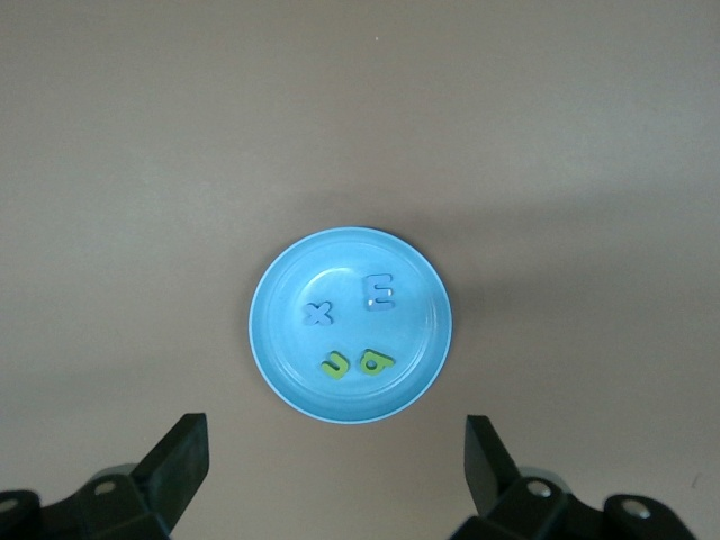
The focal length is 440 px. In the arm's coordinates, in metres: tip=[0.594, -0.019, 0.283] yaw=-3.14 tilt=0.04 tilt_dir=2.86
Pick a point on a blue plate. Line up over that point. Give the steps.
Blue plate: at (351, 317)
Where the gripper would land: (342, 307)
Gap right in the picture ≈ 0.009 m
Gap up in the picture ≈ -0.010 m
Picture right, in the arm's axes = (cos(yaw), sin(yaw)) = (cos(-3.14), sin(-3.14)) = (-1.000, -0.002)
Picture up, in the arm's axes = (-sin(yaw), cos(yaw)) = (0.002, -1.000)
Move = gap right × picture right + gap up × picture up = 0.009 × (-1.000, -0.002) + (-0.010) × (0.002, -1.000) = (-0.009, 0.010) m
Goal = tip + move = (0.594, -0.019) + (-0.009, 0.010) = (0.585, -0.009) m
Distance to move = √((-0.009)² + 0.010²) = 0.013 m
Lined up to begin with (within 0.02 m)? 0.013 < 0.02, so yes
